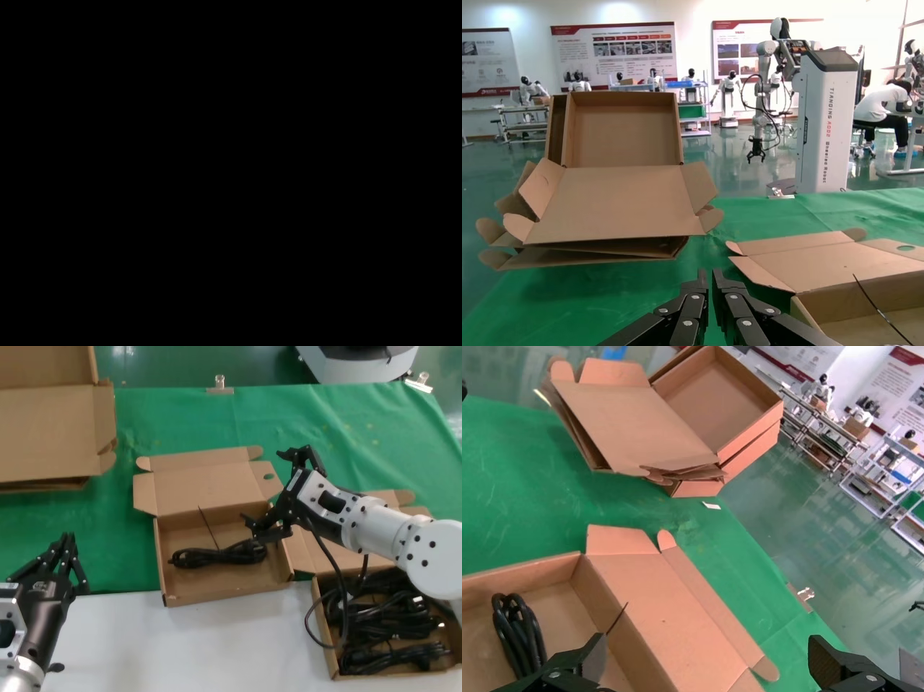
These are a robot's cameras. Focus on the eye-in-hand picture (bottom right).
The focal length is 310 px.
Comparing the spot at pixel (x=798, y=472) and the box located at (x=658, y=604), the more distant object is the spot at pixel (x=798, y=472).
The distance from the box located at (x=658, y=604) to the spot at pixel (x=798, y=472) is 4.572m.
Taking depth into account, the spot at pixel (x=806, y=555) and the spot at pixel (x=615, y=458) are 2.460m apart.
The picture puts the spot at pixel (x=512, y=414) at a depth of 0.618m.
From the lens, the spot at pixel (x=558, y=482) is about 0.539m away.
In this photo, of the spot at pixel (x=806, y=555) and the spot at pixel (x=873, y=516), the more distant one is the spot at pixel (x=873, y=516).
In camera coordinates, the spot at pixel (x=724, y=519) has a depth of 0.755m.
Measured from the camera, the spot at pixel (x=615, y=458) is 0.481m away.
